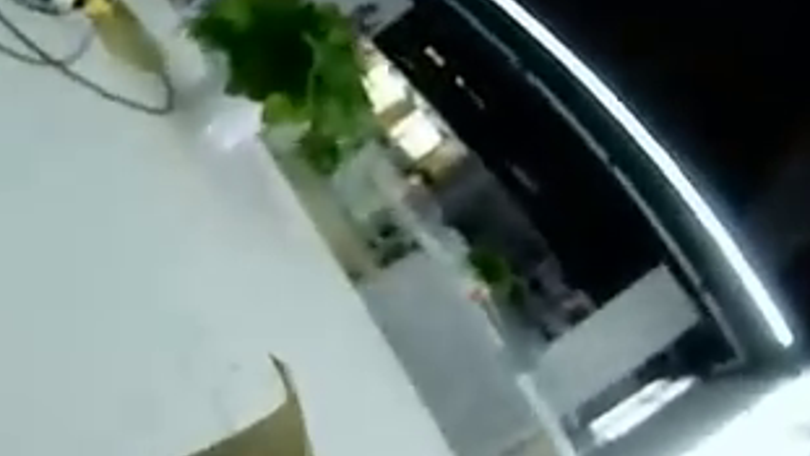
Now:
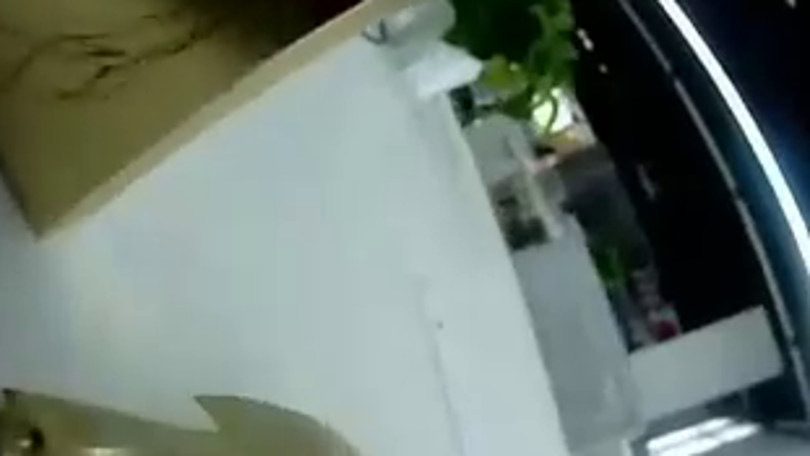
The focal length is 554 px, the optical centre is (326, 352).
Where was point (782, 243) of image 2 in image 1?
[666, 197]
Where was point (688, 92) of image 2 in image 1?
[543, 80]
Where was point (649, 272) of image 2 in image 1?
[550, 263]
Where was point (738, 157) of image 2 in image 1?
[604, 129]
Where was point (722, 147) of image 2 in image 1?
[587, 123]
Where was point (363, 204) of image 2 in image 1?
[120, 279]
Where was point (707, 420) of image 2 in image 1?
[642, 387]
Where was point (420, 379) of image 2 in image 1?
[201, 436]
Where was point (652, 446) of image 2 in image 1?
[594, 428]
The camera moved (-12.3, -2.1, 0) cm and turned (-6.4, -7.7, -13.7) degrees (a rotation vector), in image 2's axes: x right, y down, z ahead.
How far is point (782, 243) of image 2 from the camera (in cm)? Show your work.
Same point in image 1: (666, 197)
Lens distortion: too large to triangulate
Depth ≈ 368.1 cm
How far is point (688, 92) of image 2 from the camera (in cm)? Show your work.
Same point in image 1: (543, 80)
Lens distortion: too large to triangulate
Depth ≈ 391.6 cm
